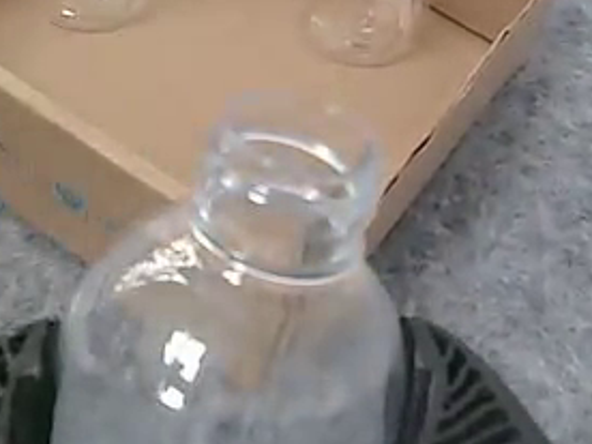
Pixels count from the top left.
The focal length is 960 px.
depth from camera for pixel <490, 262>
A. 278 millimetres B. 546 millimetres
A
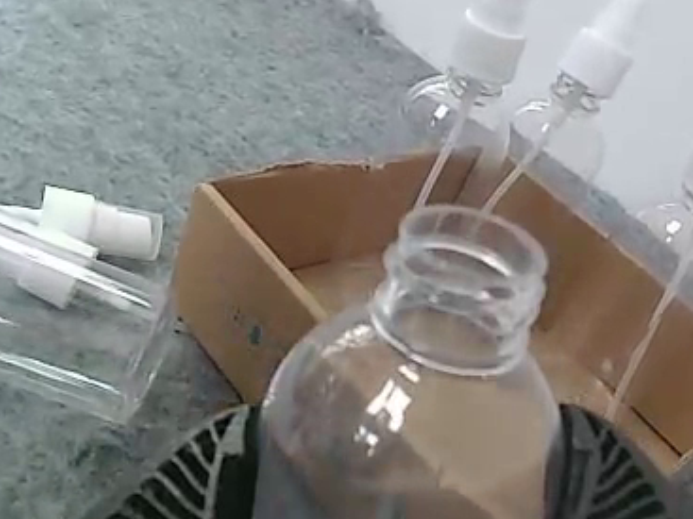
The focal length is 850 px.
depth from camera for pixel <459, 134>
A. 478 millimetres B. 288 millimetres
B
